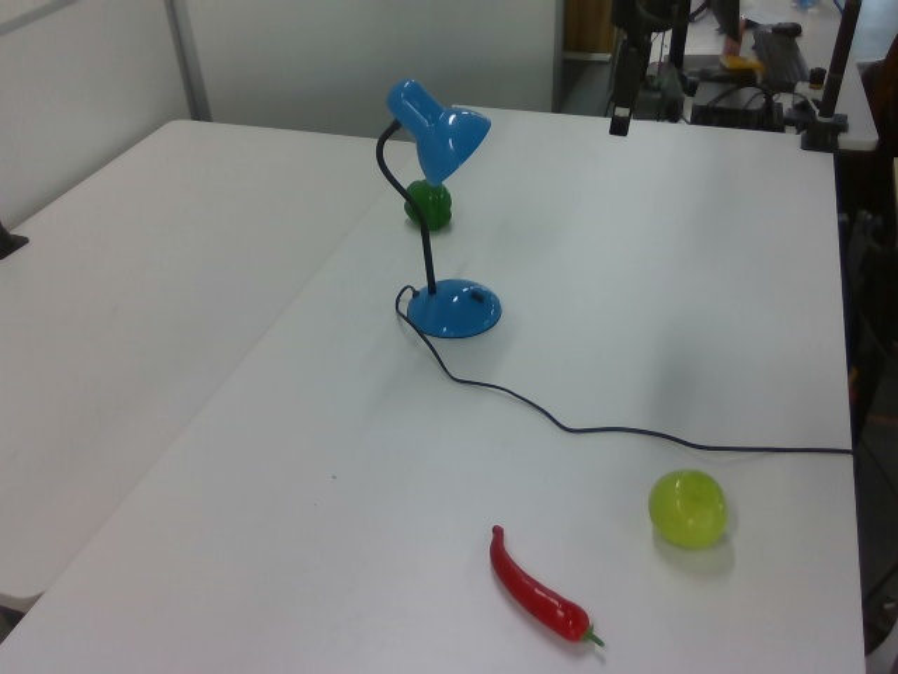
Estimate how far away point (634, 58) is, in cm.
93.9
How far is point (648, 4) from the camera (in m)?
0.936
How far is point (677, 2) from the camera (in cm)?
94.8
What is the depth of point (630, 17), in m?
0.948
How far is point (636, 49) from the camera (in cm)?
94.1
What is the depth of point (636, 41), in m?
0.958
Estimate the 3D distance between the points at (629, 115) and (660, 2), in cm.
12.6
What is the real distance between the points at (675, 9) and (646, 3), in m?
0.041
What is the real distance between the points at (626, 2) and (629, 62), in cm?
6.7
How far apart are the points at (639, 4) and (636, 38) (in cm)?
3.6
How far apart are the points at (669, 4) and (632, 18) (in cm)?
4.3
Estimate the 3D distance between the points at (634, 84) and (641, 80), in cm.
3.2
